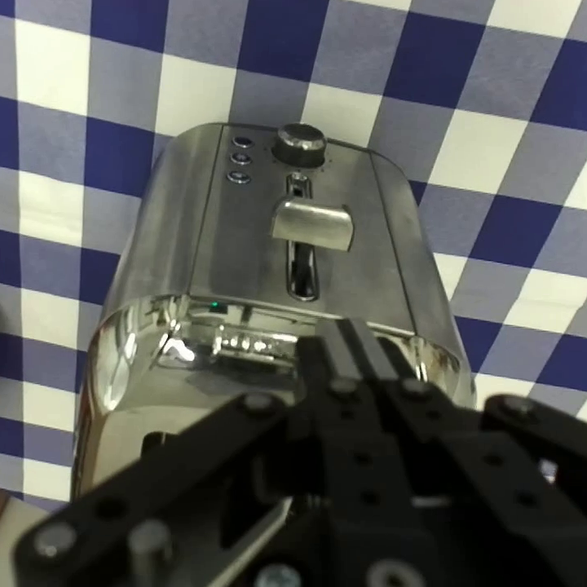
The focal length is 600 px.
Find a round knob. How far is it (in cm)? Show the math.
Location: (300, 146)
Edge pixels: (275, 141), (325, 150)
Size in the image = sqrt((325 - 275)**2 + (150 - 141)**2) = 51 px
True size ~ 2.4 cm
Depth = focal length * true size / size in the image = 600 * 2.4 / 51 = 28.2 cm
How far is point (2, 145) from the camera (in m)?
0.361
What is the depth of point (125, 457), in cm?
22.3
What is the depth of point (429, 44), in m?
0.310
